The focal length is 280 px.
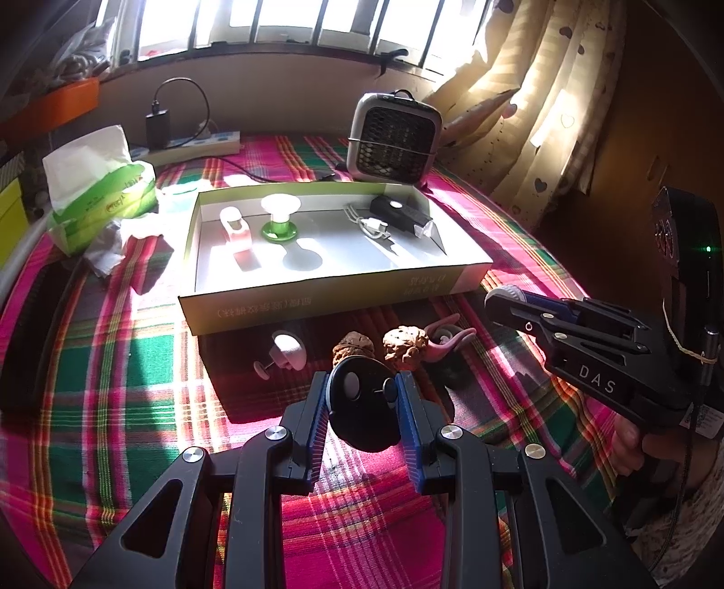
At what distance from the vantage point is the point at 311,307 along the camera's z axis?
0.585 feet

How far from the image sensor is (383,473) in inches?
5.13

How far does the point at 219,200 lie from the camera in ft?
0.755

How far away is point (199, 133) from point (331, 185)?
0.302 metres

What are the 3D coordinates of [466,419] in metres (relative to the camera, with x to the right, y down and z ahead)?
(0.068, 0.072, 0.161)

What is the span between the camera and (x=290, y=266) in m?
0.219

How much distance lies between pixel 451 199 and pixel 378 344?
1.057 feet

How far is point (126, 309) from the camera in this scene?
15.6cm

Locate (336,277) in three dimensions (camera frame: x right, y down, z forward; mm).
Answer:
(-15, -19, 166)

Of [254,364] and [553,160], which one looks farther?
[553,160]

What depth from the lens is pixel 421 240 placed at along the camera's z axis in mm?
286

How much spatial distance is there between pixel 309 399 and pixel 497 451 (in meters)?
0.065

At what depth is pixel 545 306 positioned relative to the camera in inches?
6.27

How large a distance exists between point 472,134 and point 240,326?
673 mm

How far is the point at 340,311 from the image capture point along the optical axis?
193mm

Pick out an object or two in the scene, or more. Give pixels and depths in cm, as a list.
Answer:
- black disc (362, 415): 10.4 cm
- open box (326, 299): 17.8 cm

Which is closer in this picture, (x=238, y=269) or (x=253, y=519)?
(x=253, y=519)

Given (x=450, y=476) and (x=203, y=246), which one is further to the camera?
(x=203, y=246)
